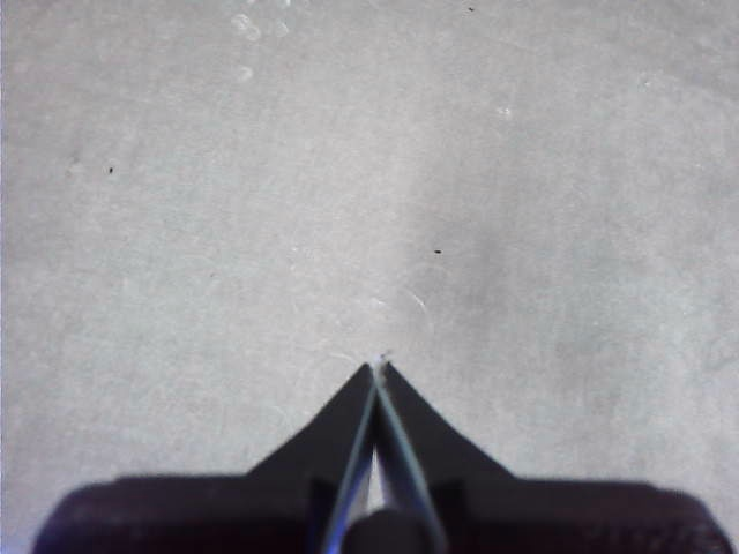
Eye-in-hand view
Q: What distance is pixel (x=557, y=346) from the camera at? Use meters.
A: 0.415 meters
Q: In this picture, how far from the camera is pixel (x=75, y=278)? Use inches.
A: 13.7 inches
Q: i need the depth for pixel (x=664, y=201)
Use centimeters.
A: 47.7 centimeters
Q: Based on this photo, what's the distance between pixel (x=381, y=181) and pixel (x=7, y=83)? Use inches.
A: 11.0 inches
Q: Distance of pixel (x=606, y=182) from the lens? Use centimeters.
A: 46.8 centimeters
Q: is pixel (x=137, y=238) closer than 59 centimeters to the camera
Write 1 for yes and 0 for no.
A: 1
